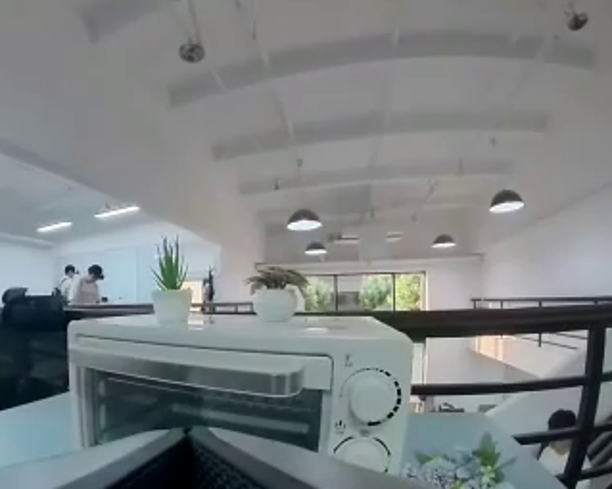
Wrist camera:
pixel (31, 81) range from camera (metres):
1.46
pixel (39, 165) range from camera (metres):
1.67
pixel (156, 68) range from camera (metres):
2.71
